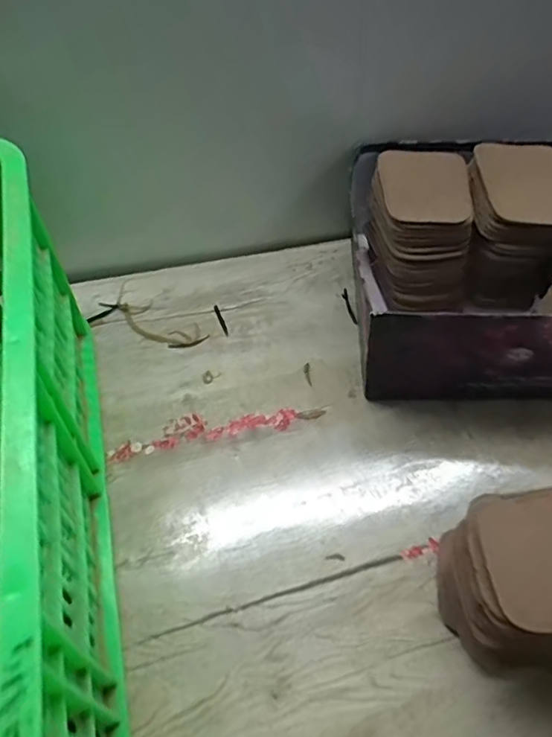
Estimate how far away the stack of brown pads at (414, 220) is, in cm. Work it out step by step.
Opposite edges: (422, 151), (418, 311)
Physical size ≈ 16.5 cm
Size in pixels = √((422 - 418)² + (311 - 151)²) = 160 px
Focal length ≈ 570 px
Depth = focal length · physical size / size in pixels = 570 · 16.5 / 160 = 58.8 cm
